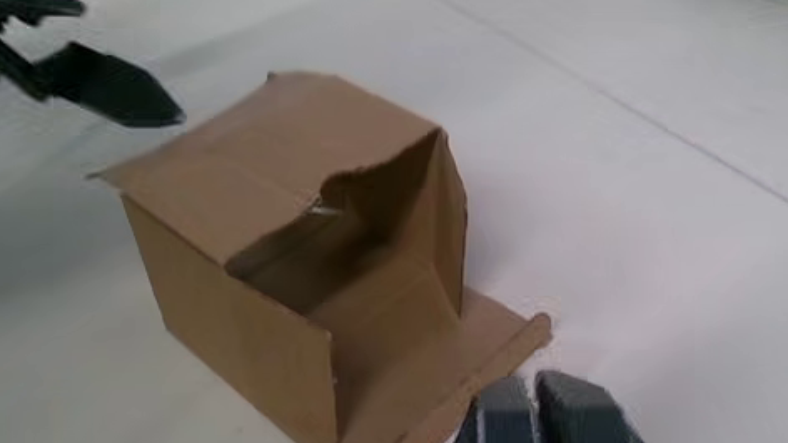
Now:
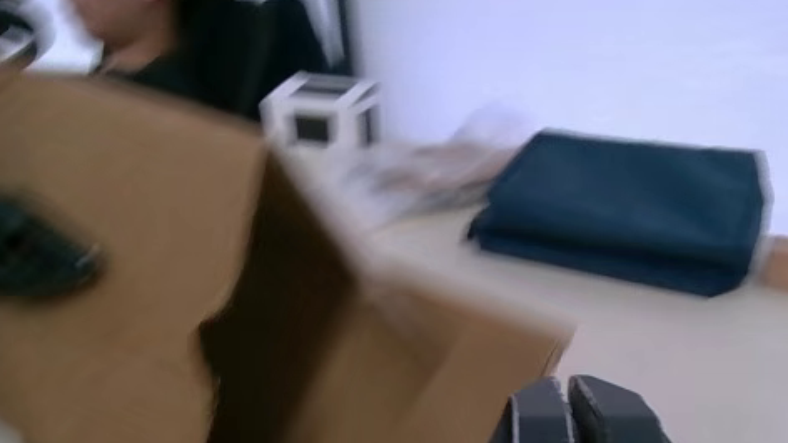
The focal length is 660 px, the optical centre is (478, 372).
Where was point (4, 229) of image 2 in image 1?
out of view
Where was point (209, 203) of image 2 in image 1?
out of view
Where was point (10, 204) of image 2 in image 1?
out of view
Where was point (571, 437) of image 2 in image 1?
on the gripper
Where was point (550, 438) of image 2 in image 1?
on the gripper
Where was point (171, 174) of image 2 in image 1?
out of view
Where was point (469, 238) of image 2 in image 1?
out of view
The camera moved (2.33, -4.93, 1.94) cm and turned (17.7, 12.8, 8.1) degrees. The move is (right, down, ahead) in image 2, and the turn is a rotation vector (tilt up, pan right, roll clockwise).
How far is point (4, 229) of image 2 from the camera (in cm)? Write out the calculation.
Same point in image 1: out of view, so can't triangulate
Estimated depth ≈ 16.7 cm
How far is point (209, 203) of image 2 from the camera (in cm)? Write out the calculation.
Same point in image 1: out of view, so can't triangulate
Estimated depth ≈ 15.5 cm
